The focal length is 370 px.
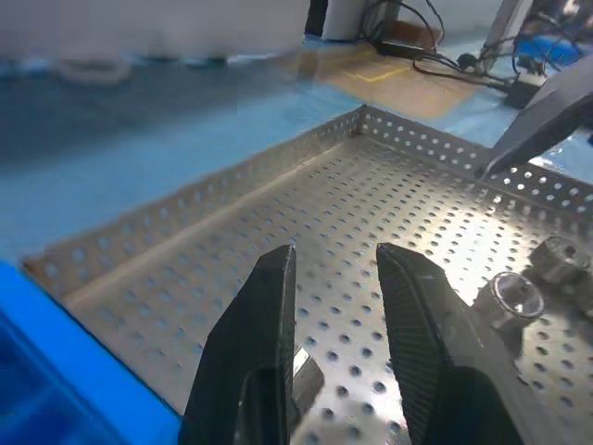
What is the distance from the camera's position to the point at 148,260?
0.752 feet

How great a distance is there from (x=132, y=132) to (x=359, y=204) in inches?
9.46

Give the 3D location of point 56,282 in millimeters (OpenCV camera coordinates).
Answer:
(-126, 31, 189)

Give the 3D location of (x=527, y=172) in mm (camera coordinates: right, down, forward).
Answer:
(239, -52, 372)

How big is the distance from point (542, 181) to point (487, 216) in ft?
0.274

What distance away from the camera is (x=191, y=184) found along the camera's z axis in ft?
0.808

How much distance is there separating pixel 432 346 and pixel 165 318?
0.166 m

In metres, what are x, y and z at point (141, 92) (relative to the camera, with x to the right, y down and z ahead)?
(-0.198, -0.167, 0.460)

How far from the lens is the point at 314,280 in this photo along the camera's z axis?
9.53 inches

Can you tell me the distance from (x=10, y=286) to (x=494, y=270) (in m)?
0.297

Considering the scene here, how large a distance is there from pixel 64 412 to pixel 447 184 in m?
0.370

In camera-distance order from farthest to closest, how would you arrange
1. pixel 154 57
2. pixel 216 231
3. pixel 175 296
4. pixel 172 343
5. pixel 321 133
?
pixel 154 57, pixel 321 133, pixel 216 231, pixel 175 296, pixel 172 343

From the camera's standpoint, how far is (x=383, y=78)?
0.709 m

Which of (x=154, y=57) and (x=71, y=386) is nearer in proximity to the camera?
(x=71, y=386)

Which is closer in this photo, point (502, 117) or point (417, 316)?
point (417, 316)

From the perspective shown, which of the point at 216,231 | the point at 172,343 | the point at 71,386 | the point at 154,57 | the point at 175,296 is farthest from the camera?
the point at 154,57

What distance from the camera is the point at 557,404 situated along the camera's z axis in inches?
7.27

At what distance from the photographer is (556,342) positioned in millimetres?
219

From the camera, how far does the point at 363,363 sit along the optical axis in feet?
0.646

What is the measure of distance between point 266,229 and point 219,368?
217 mm

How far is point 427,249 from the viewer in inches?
11.33

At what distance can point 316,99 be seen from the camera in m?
0.540

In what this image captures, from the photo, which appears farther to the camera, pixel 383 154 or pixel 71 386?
pixel 383 154
